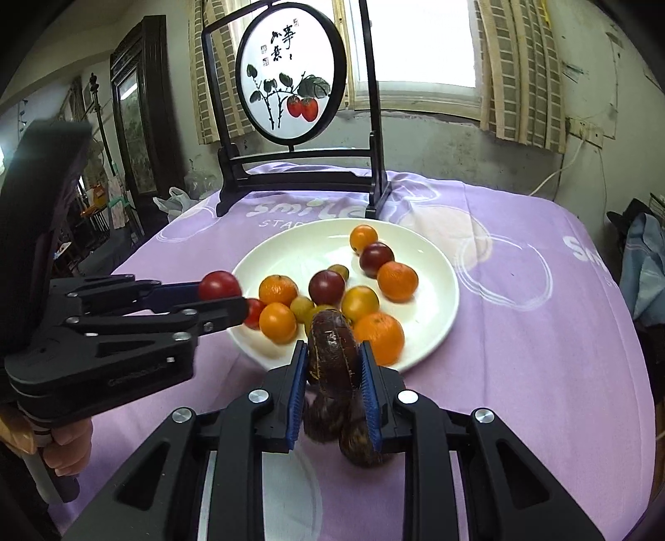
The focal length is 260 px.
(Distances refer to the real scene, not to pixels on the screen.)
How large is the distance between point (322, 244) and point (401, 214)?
15.8 cm

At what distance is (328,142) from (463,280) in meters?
0.976

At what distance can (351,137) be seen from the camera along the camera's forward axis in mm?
968

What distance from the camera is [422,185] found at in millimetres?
486

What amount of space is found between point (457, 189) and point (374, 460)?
0.496m

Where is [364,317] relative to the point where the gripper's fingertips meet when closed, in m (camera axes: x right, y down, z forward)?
(0.025, -0.007, 0.087)

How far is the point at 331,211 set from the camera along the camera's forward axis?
0.446 meters

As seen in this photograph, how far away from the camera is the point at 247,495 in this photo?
41 millimetres

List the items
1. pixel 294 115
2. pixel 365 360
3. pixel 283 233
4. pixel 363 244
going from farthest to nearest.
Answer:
pixel 294 115
pixel 283 233
pixel 363 244
pixel 365 360

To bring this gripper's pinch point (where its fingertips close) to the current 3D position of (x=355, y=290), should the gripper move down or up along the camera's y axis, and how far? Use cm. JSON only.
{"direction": "up", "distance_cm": 2.9}

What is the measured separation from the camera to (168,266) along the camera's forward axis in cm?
38.5

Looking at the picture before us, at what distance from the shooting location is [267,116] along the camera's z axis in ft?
1.419

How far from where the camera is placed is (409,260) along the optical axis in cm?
31.5

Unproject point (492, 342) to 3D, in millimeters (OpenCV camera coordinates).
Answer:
(159, 60, 217)

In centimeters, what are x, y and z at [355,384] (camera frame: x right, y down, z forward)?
(0.9, 4.2, 10.1)

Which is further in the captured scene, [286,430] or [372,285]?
[372,285]

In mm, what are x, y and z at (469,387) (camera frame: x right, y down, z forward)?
(120, 93, 192)

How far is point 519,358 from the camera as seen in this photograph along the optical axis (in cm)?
19.6

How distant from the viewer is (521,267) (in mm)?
281

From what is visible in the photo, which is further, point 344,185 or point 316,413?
point 344,185

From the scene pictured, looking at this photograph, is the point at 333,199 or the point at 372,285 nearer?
the point at 372,285

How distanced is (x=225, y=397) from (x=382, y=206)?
0.387 m

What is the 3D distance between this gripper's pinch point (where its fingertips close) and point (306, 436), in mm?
104

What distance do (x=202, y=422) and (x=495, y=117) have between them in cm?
98.3

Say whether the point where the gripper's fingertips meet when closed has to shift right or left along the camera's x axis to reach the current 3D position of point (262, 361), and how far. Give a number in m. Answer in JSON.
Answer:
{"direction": "left", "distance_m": 0.060}

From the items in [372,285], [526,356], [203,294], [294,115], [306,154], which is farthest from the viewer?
[306,154]

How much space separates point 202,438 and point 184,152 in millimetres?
1776
